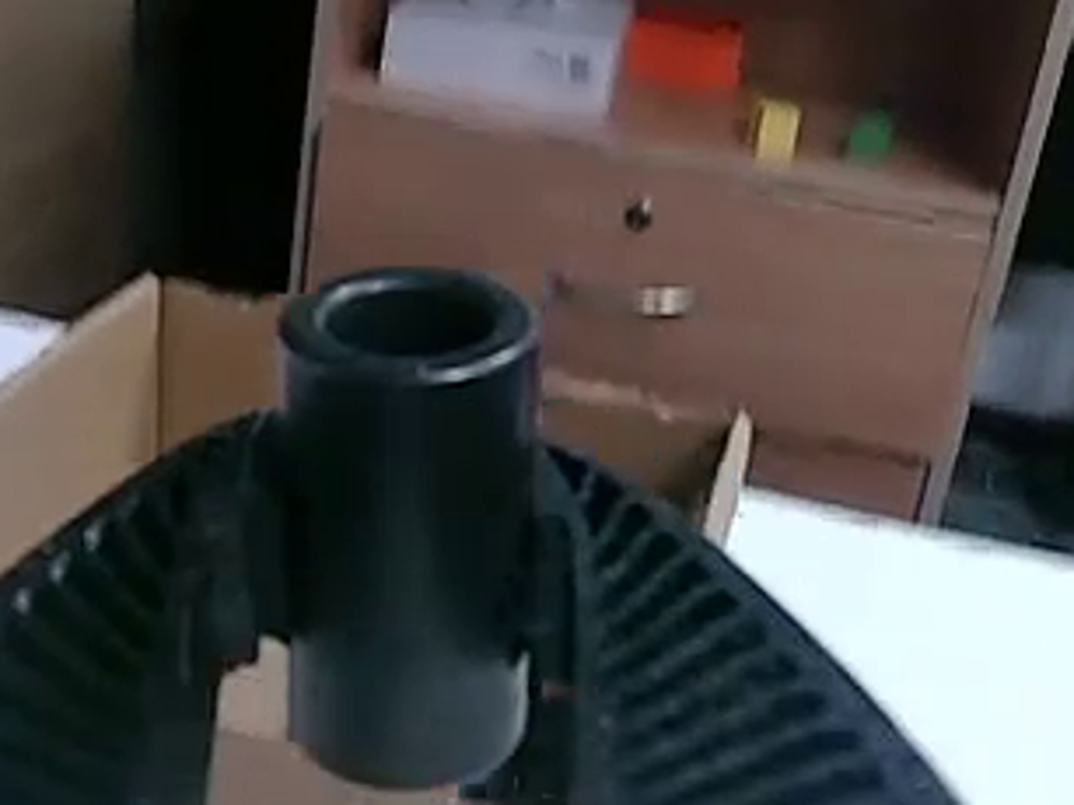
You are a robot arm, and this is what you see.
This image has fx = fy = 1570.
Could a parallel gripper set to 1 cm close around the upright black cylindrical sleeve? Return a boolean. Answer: False
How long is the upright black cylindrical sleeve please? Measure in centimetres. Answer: 4.5 cm
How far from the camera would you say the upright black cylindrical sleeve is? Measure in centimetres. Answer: 12.1 cm
